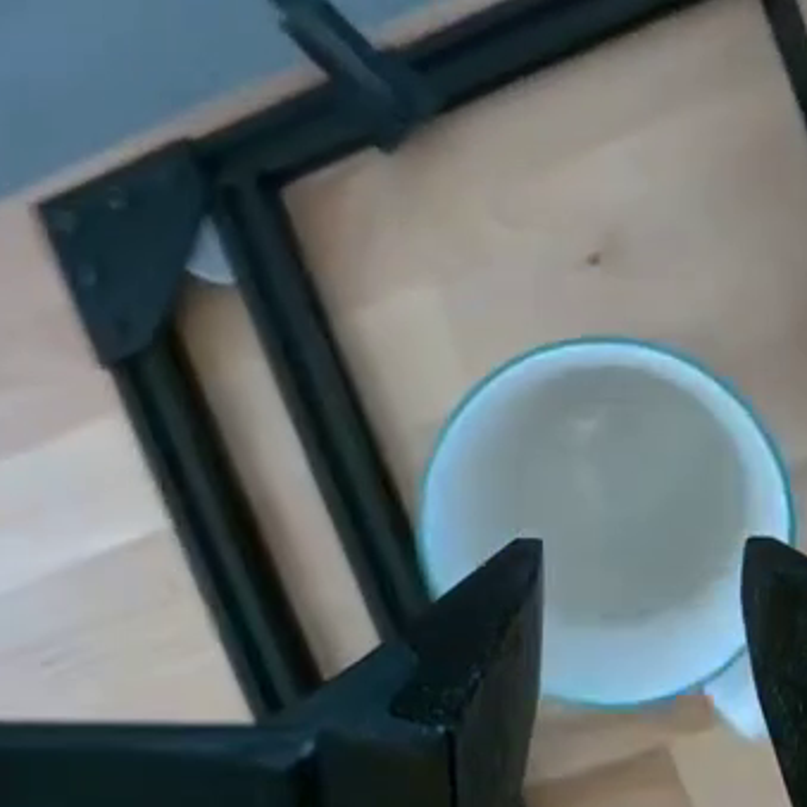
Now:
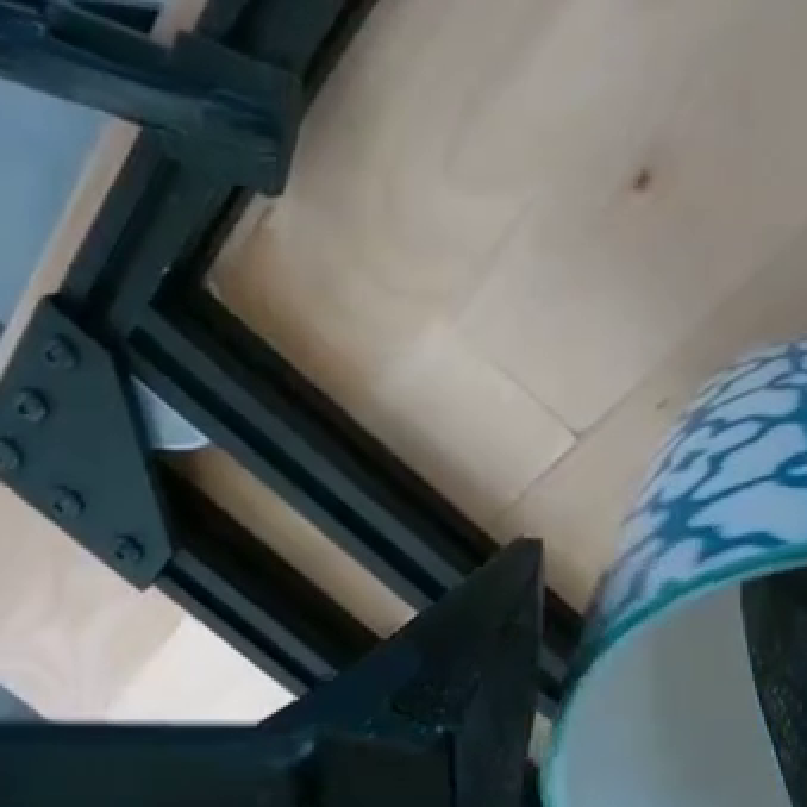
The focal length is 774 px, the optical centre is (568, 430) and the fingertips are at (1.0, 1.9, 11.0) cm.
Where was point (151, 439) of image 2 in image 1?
[188, 261]
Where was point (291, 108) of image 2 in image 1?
[424, 113]
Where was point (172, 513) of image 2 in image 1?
[161, 324]
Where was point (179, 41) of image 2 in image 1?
[386, 49]
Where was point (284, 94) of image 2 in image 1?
[424, 105]
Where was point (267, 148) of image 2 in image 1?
[398, 126]
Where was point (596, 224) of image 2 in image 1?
[556, 274]
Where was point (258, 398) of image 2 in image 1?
[288, 275]
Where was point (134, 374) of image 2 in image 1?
[210, 214]
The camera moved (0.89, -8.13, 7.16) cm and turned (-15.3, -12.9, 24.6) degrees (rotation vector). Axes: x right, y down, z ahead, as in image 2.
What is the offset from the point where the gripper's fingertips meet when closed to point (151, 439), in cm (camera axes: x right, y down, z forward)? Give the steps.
Match in image 1: (188, 261)
Lens distortion: small
Without the rotation = (188, 261) rotated by (15.3, 12.9, -24.6) degrees = (288, 200)
Disparity in y = 200 - 439 = -239 px
Pixels from centre = 200 - 430 = -230 px
Depth = (focal length * move down - pixels from centre * move ahead) / disparity = (774 * (-8.13) - (-230) * 7.16) / (-239) = (-6292.62 - (-1646.8)) / (-239) = -4645.82 / (-239) = 19.4 cm
Right of the camera ≈ -10.6 cm
Down from the camera ≈ 0.2 cm
From the fingertips = (right, down, depth) - fingertips = (-10.6, 0.2, 19.4) - (1.0, 1.9, 11.0) = (-11.6, -1.7, 8.4) cm
Between the fingers? no
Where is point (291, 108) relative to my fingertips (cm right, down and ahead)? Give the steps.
Match in image 1: (424, 113)
Lens distortion: small
Without the rotation = (424, 113) rotated by (15.3, 12.9, -24.6) degrees = (409, -73)
Disparity in y = -73 - 108 = -181 px
Pixels from centre = -73 - 430 = -503 px
Depth = (focal length * move down - pixels from centre * move ahead) / disparity = (774 * (-8.13) - (-503) * 7.16) / (-181) = (-6292.62 - (-3601.48)) / (-181) = -2691.14 / (-181) = 14.9 cm
Right of the camera = (x - centre x) * depth / focal length = (291 - 568) * 14.9 / 774 = -5.3 cm
Down from the camera = (y - centre y) * depth / focal length = (108 - 430) * 14.9 / 774 = -6.2 cm
From the fingertips = (right, down, depth) - fingertips = (-5.3, -6.2, 14.9) - (1.0, 1.9, 11.0) = (-6.3, -8.1, 3.9) cm
Between the fingers? no
